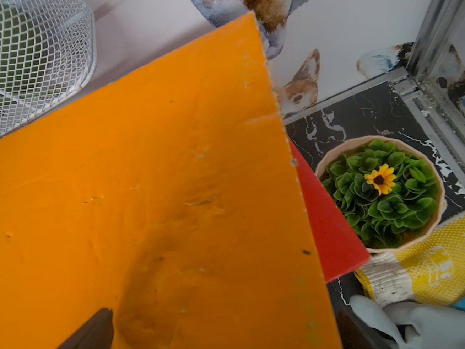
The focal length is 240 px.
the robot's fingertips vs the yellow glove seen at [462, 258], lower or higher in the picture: lower
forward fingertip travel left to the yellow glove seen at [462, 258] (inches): 7.2
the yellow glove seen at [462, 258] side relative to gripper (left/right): right
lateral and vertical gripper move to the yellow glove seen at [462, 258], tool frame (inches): right 12.5 and down 5.4
